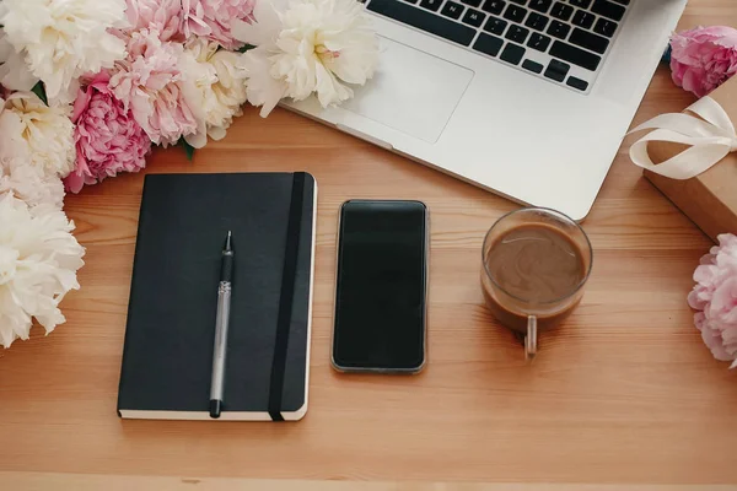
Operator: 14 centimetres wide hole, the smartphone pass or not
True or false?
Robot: true
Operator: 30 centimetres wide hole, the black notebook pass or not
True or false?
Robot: true
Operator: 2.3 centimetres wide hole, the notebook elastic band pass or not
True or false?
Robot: true
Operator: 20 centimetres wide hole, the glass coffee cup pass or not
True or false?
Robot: true
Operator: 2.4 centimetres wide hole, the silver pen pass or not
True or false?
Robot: true
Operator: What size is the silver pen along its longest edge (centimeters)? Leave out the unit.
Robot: 14.4
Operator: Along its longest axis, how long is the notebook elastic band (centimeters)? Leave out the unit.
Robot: 19.8
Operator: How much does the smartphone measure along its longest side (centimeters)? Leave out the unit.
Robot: 13.5
